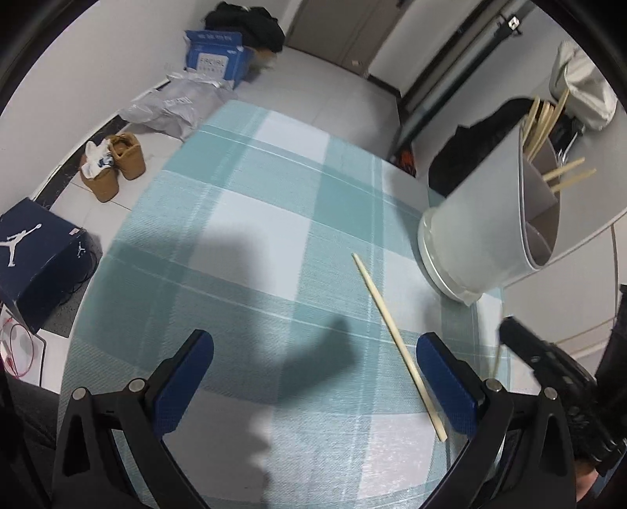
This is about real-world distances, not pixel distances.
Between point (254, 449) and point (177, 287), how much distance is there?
110 mm

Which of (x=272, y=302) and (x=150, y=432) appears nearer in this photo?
(x=150, y=432)

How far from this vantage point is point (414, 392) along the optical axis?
16.5 centimetres

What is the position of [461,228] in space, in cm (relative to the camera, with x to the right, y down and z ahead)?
(12.5, -3.3, 17.4)

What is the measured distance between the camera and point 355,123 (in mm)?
1171

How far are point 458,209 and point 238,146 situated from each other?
0.677ft

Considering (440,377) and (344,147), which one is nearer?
(440,377)

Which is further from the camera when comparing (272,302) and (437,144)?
(437,144)

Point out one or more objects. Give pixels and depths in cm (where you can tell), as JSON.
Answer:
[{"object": "blue box", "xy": [214, 57]}, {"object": "dark shoebox", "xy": [39, 259]}, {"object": "tabletop", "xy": [255, 219], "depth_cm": 17.3}]

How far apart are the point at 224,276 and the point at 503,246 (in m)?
0.203

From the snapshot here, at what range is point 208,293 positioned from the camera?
139 mm

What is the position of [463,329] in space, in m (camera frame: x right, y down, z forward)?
(0.160, 0.066, 0.214)

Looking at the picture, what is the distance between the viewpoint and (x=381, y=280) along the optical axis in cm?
19.6

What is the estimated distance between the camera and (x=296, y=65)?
1355 mm

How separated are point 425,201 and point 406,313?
0.162 m

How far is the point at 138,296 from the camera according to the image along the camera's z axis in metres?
0.119

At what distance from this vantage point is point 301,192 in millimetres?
201

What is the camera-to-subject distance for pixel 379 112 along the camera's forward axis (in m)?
1.408
